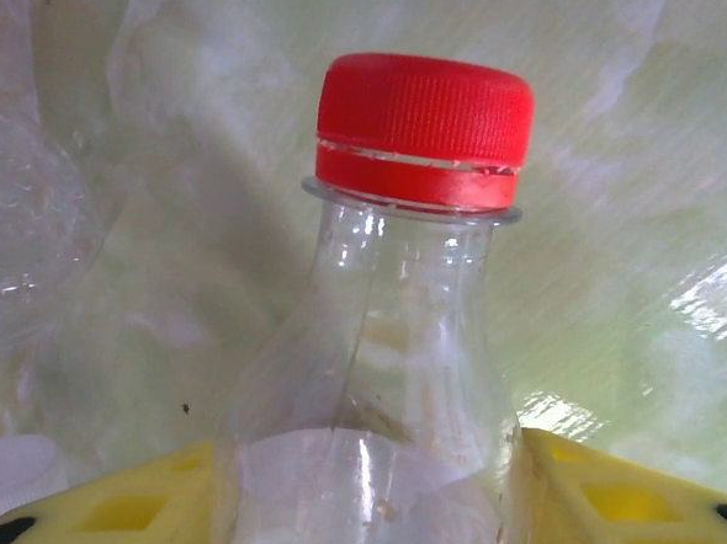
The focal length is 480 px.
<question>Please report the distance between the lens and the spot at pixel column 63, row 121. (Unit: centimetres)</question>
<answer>13.0 centimetres</answer>
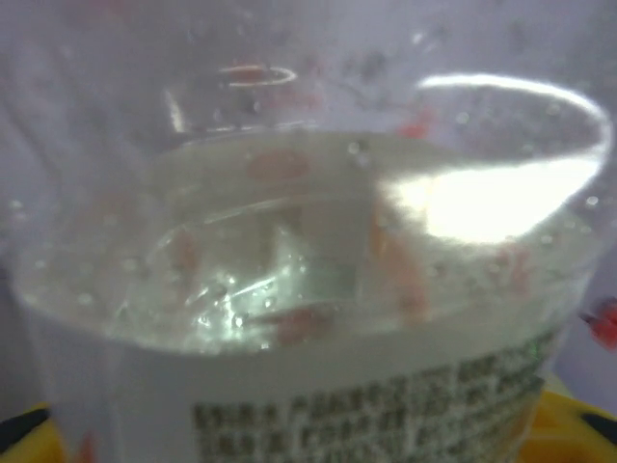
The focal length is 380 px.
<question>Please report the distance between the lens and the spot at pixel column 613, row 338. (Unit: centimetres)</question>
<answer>66.0 centimetres</answer>
